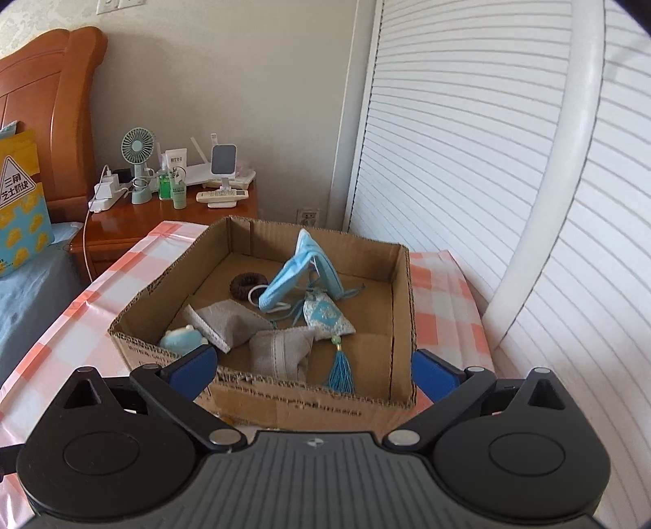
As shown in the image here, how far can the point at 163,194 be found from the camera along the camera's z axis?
73.4 cm

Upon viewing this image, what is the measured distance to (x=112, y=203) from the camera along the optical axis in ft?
2.294

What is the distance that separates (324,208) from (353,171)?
189 mm

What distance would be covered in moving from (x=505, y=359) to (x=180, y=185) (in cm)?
76.3

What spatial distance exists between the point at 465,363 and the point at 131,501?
0.356 m

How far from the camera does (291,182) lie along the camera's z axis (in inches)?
40.27

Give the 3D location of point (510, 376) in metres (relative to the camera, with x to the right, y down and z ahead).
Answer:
(0.266, 0.133, 0.339)

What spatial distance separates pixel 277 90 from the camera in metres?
0.819

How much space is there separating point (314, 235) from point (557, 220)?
1.023 feet

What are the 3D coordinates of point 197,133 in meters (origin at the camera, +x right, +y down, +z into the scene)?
(-0.384, -0.470, 0.842)

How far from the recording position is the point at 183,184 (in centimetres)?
67.7

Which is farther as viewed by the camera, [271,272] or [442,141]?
[442,141]

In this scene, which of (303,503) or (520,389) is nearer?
(303,503)

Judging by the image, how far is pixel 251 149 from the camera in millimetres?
922

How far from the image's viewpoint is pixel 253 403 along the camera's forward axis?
0.216 meters

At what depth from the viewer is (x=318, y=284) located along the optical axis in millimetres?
395

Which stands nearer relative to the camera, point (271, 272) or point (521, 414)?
point (521, 414)

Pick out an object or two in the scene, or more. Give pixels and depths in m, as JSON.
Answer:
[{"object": "cardboard box", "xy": [284, 402], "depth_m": 0.206}]
